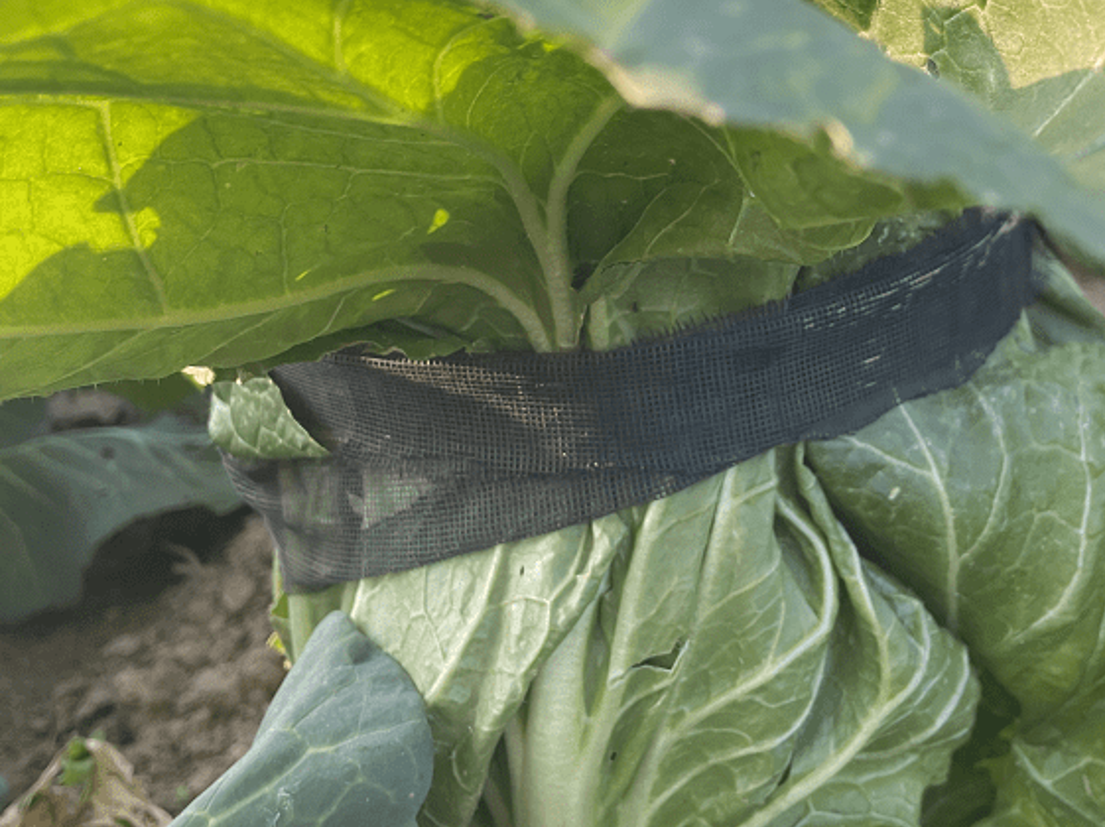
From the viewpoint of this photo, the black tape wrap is 482 mm away.
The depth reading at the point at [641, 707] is 480 mm.
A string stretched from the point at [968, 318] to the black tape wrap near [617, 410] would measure 100 mm.
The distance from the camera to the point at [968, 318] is 525 mm.
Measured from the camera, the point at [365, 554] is 516 mm away.
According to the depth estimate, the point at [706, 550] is 480 mm from the camera.
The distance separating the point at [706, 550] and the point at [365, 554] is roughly 91 mm.
